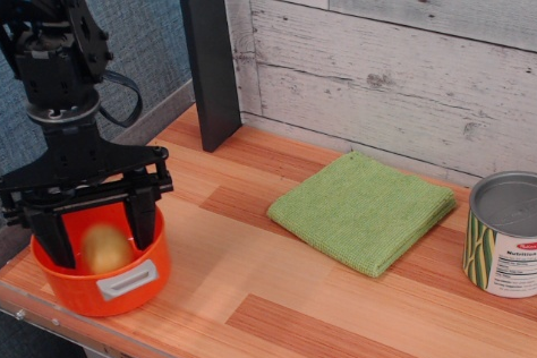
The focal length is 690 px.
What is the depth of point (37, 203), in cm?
41.1
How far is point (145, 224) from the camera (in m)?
0.444
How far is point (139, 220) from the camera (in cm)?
43.9
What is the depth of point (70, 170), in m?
0.400
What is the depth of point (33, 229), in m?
0.414
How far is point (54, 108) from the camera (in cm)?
37.3
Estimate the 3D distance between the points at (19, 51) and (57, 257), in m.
0.134
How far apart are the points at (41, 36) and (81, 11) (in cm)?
3.4
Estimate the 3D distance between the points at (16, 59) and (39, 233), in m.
0.108
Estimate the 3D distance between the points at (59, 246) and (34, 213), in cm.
3.0
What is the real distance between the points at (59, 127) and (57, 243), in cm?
8.5
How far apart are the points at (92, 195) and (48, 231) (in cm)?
3.4
